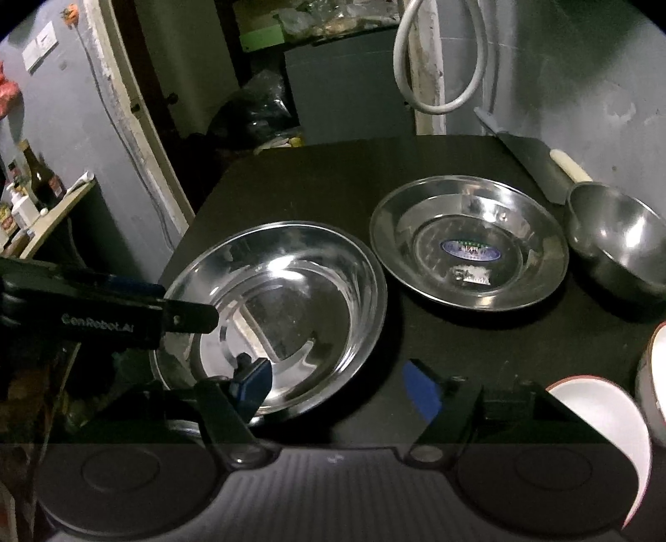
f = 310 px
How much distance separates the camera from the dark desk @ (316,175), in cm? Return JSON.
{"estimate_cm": 34.4}
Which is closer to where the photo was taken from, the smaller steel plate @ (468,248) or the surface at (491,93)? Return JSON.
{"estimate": "smaller steel plate @ (468,248)"}
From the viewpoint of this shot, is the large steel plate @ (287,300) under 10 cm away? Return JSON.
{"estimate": false}
